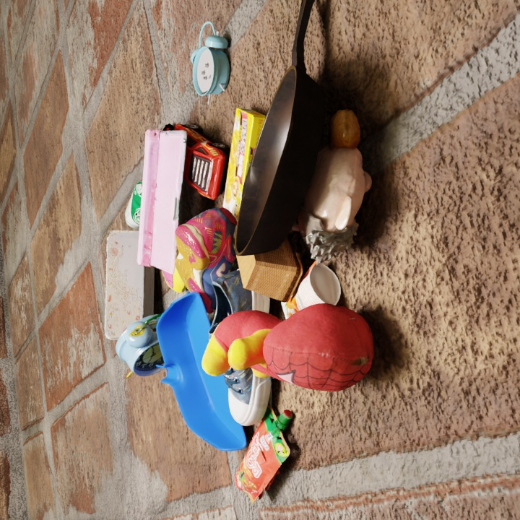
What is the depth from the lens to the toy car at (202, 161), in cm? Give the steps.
Opposite edges: (195, 129), (212, 200)
Real span across the line of sight ≈ 11.9 cm
Apparent span = √((212 − 195)² + (200 − 129)²) = 73 px
Focal length ≈ 660 px
Depth = focal length × real span ÷ apparent span = 660 × 11.9 ÷ 73 = 107.6 cm
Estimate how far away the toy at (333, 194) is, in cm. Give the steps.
Opposite edges: (357, 118), (311, 257)
Real span across the line of sight ≈ 16.5 cm
Apparent span = √((357 − 311)² + (257 − 118)²) = 146 px
Depth = focal length × real span ÷ apparent span = 660 × 16.5 ÷ 146 = 74.6 cm
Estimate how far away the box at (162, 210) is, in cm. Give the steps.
Opposite edges: (168, 130), (158, 269)
Real span across the line of sight ≈ 23.4 cm
Apparent span = √((168 − 158)² + (269 − 130)²) = 139 px
Depth = focal length × real span ÷ apparent span = 660 × 23.4 ÷ 139 = 111.1 cm
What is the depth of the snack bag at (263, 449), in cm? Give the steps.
Opposite edges: (288, 409), (248, 496)
Real span across the line of sight ≈ 13.5 cm
Apparent span = √((288 − 248)² + (496 − 409)²) = 96 px
Depth = focal length × real span ÷ apparent span = 660 × 13.5 ÷ 96 = 92.8 cm
